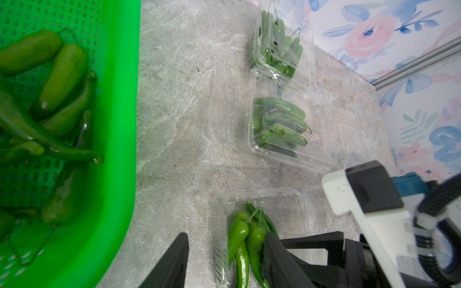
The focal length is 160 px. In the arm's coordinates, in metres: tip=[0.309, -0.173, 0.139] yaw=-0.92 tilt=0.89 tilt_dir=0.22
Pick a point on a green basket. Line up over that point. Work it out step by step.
Green basket: pixel (72, 261)
Going straight down, the gripper lands at: (181, 220)
Gap right in the image ≈ -0.077 m
Gap up in the image ≈ -0.010 m
Image right, in the arm's axes = (cos(yaw), sin(yaw)) = (cos(-0.92), sin(-0.92)) = (0.606, -0.796)
Image up, in the arm's axes = (-sin(yaw), cos(yaw)) = (0.796, 0.606)
Move = gap right · image right + gap up · image up = -0.077 · (0.606, -0.796) + (-0.010) · (0.796, 0.606) = (-0.055, 0.055) m
Goal = tip + move = (0.309, -0.173) + (-0.055, 0.055) = (0.254, -0.118) m
Distance to move = √((-0.055)² + 0.055²) = 0.078 m
Lined up to begin with (within 0.02 m)? 0.078 ≥ 0.02, so no
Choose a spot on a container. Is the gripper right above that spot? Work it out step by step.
Container: pixel (271, 141)
Going straight down, the gripper lands at: (181, 220)
Gap right in the image ≈ 0.114 m
Gap up in the image ≈ 0.100 m
Image right, in the arm's axes = (cos(yaw), sin(yaw)) = (cos(-0.92), sin(-0.92)) = (0.606, -0.796)
Image up, in the arm's axes = (-sin(yaw), cos(yaw)) = (0.796, 0.606)
Move = gap right · image right + gap up · image up = 0.114 · (0.606, -0.796) + 0.100 · (0.796, 0.606) = (0.149, -0.030) m
Goal = tip + move = (0.309, -0.173) + (0.149, -0.030) = (0.458, -0.203) m
Distance to move = √(0.149² + (-0.030)²) = 0.152 m
Lined up (within 0.02 m)? 0.152 ≥ 0.02, so no
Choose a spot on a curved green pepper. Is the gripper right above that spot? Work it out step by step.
Curved green pepper: pixel (37, 47)
Going straight down, the gripper lands at: (181, 220)
Gap right in the image ≈ -0.154 m
Gap up in the image ≈ 0.149 m
Image right, in the arm's axes = (cos(yaw), sin(yaw)) = (cos(-0.92), sin(-0.92)) = (0.606, -0.796)
Image up, in the arm's axes = (-sin(yaw), cos(yaw)) = (0.796, 0.606)
Move = gap right · image right + gap up · image up = -0.154 · (0.606, -0.796) + 0.149 · (0.796, 0.606) = (0.025, 0.213) m
Goal = tip + move = (0.309, -0.173) + (0.025, 0.213) = (0.334, 0.040) m
Distance to move = √(0.025² + 0.213²) = 0.214 m
Lined up (within 0.02 m)? 0.214 ≥ 0.02, so no
